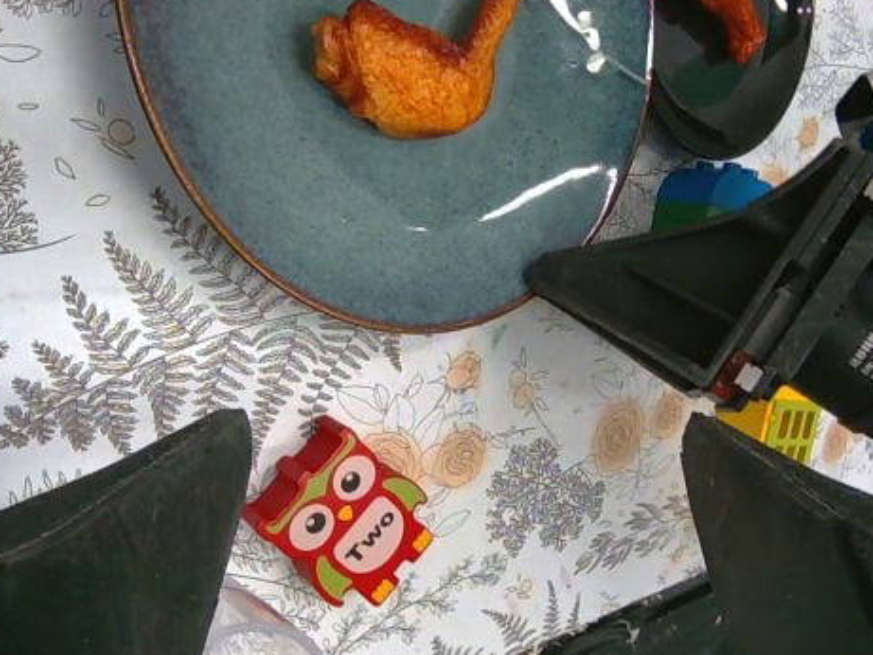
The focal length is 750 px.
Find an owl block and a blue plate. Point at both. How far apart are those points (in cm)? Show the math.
Owl block: at (334, 510), depth ≈ 27.1 cm
Blue plate: at (415, 235), depth ≈ 27.6 cm
Offset across the image ≈ 10.5 cm
Depth offset = 27.6 − 27.1 = 0.5 cm
Total distance = √(offset across the image² + depth offset²) = √(10.5² + 0.5²) = 10.5 cm
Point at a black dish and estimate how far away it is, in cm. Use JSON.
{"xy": [722, 106], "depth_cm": 37.8}
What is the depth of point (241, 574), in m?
0.27
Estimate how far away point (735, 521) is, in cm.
11.9
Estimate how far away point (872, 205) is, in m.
0.26
